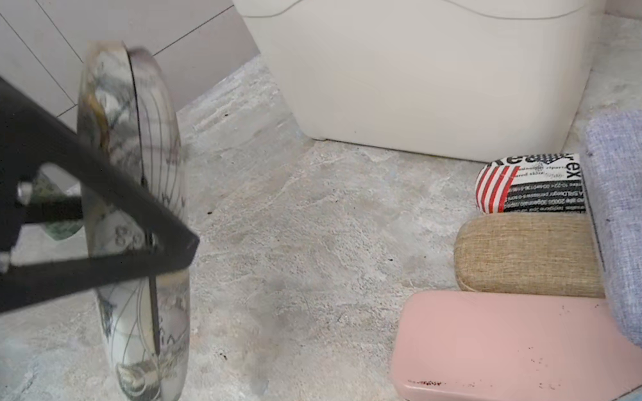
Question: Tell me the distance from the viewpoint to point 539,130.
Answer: 0.325 m

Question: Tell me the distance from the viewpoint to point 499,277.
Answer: 0.258 m

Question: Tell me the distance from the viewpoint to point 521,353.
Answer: 0.222 m

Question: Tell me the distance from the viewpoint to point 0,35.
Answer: 0.591 m

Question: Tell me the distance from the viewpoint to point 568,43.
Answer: 0.276 m

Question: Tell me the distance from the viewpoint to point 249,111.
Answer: 0.586 m

